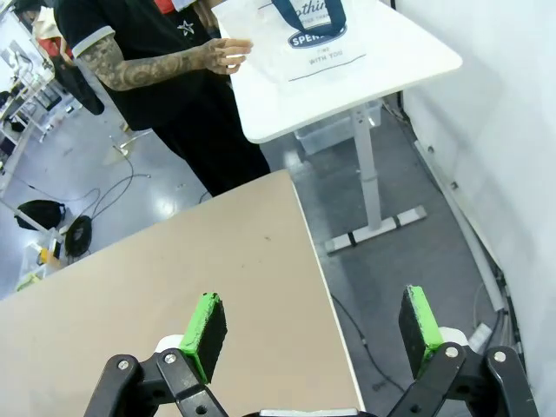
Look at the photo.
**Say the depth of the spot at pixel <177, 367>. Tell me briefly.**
In this image, the depth of the spot at pixel <177, 367> is roughly 8.2 centimetres.

